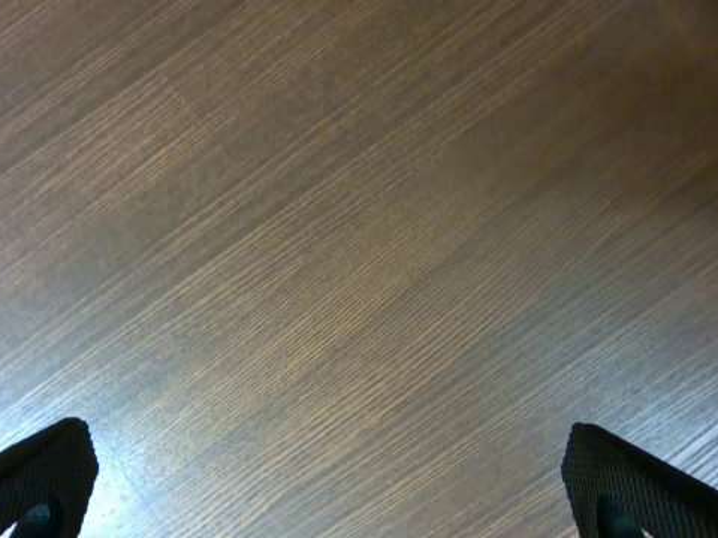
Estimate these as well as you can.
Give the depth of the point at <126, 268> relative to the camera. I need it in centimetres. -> 28.7 centimetres.
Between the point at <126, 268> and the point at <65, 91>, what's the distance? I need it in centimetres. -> 11.8 centimetres.
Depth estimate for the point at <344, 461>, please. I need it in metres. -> 0.286 metres.
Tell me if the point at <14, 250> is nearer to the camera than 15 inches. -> Yep.
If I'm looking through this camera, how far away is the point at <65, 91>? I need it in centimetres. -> 29.0 centimetres.
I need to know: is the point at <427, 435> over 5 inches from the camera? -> Yep.
